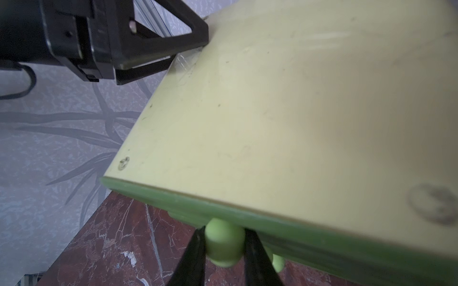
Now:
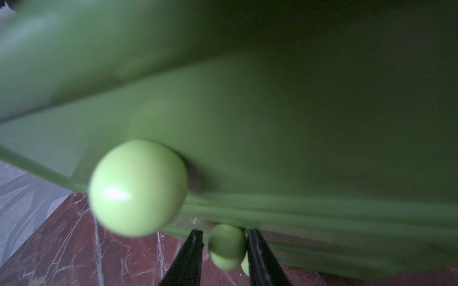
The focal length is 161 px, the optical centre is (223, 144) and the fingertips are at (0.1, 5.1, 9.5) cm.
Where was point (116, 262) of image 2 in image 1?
[165, 237]
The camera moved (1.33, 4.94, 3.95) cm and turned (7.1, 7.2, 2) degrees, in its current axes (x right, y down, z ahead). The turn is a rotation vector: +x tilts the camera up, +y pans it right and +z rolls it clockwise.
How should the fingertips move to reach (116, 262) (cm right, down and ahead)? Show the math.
Match in image 1: (165, 237)
Lens distortion: small
Without the rotation = (165, 237) rotated by (-7.1, -7.2, -2) degrees = (139, 275)
Shift in x = 139 - 116 = 23 px
Pixels from centre = 139 - 223 = -84 px
Depth = (focal length * move right - pixels from centre * move ahead) / shift = (161 * 1.33 - (-84) * 3.95) / 23 = (214.13 - (-331.8)) / 23 = 545.93 / 23 = 23.7 cm
Right of the camera ~ -15.8 cm
Down from the camera ~ 16.4 cm
Offset = (right, down, depth) - fingertips = (-15.8, 16.4, 23.7) - (0.1, 5.1, 9.5) = (-15.9, 11.3, 14.2) cm
Would closing now pinch that exact spot? no
